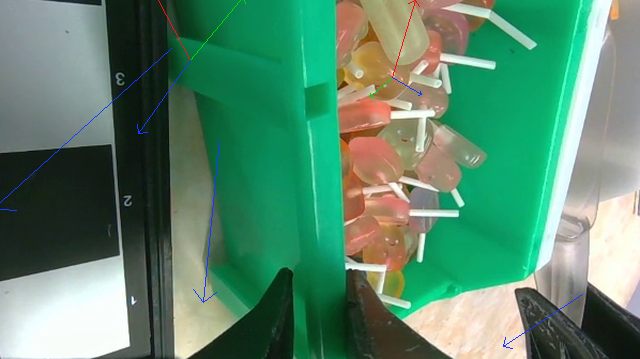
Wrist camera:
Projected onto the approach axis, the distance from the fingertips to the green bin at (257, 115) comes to 1.7 centimetres.
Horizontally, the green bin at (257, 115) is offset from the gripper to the left.
